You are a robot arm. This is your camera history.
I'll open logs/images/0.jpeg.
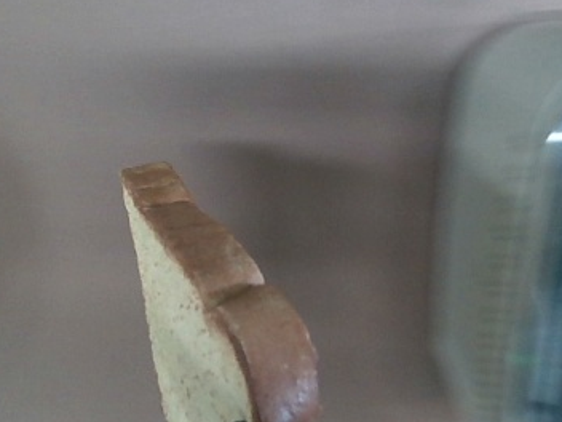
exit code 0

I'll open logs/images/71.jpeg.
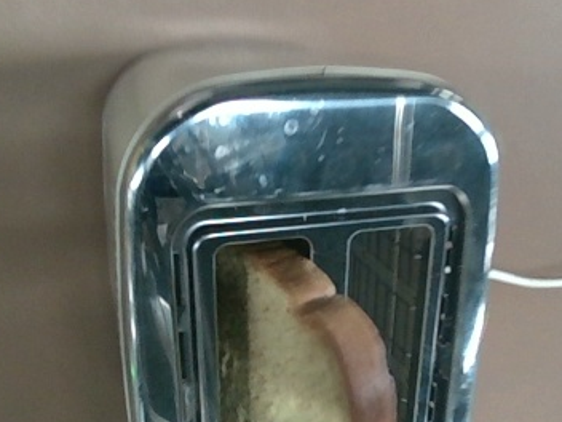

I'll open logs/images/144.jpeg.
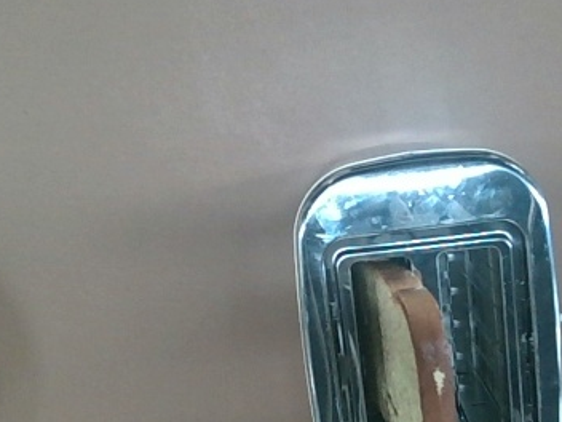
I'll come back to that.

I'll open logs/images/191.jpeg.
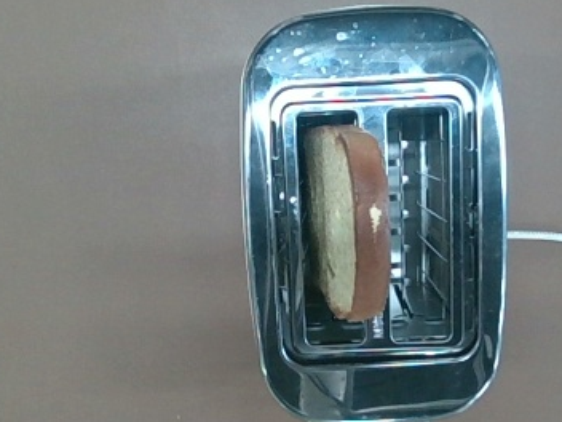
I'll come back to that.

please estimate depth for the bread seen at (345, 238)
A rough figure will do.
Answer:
Approximately 32 cm.
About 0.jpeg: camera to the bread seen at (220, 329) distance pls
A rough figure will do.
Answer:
Approximately 15 cm.
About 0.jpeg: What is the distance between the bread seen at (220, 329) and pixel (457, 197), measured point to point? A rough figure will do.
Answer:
Approximately 27 cm.
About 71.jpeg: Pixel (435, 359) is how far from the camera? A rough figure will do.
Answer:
Approximately 28 cm.
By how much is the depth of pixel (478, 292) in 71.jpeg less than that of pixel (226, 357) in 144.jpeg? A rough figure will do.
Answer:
30 cm.
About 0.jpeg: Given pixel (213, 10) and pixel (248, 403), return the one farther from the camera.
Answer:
Pixel (213, 10).
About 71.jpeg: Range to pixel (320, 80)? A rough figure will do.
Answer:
Approximately 23 cm.
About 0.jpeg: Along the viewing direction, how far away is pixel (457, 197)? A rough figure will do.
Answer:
Approximately 38 cm.
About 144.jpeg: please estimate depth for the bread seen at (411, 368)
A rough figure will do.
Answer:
Approximately 32 cm.
